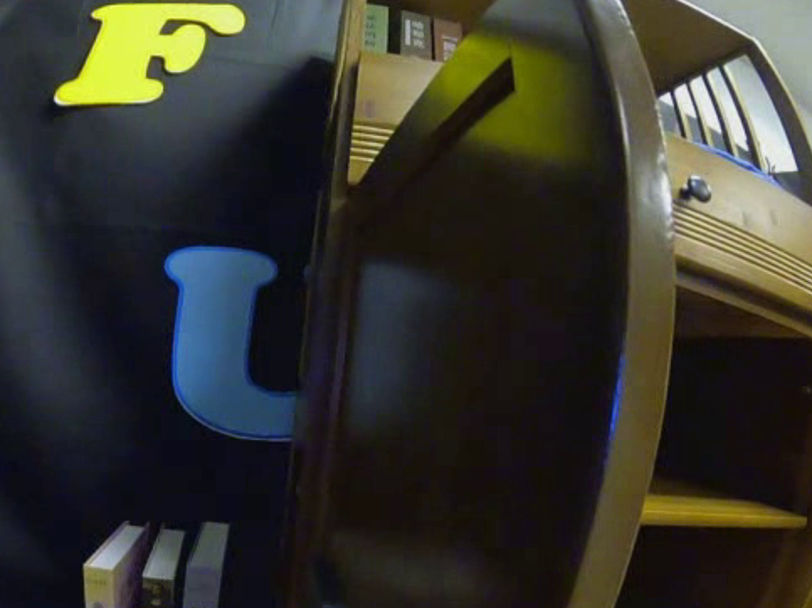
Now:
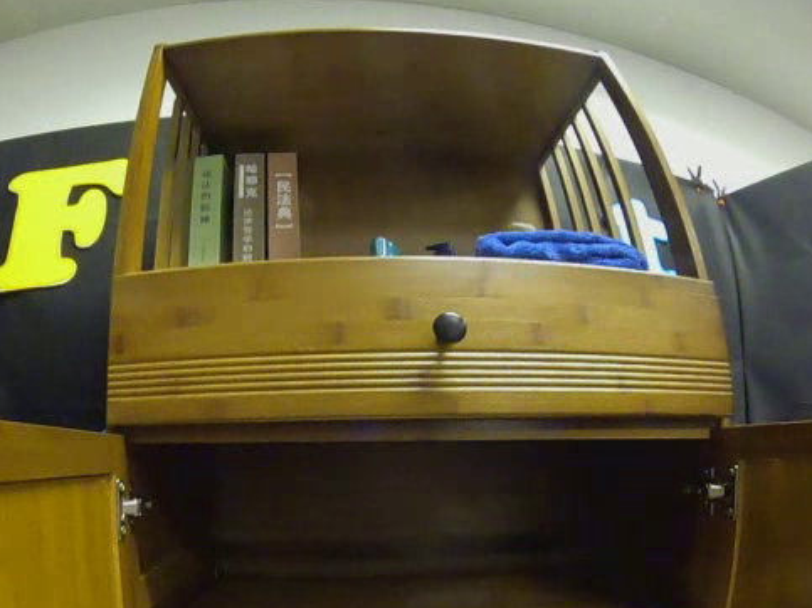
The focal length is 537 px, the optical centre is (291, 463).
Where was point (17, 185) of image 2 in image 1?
[102, 13]
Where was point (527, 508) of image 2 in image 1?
hidden
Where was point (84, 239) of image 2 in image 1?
[176, 65]
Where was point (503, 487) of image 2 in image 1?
hidden
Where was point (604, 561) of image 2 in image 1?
[693, 460]
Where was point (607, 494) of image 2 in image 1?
[704, 396]
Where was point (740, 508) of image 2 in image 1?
out of view
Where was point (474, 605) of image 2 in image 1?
hidden
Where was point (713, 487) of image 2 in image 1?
out of view
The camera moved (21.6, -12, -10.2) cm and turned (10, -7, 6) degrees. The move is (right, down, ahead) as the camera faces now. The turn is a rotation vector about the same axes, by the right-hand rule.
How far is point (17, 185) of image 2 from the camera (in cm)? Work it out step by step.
Same point in image 1: (102, 13)
Lens distortion: too large to triangulate
Depth ≈ 86.7 cm
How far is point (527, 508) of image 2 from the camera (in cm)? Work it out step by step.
Same point in image 1: hidden, so can't triangulate
Depth ≈ 72.5 cm
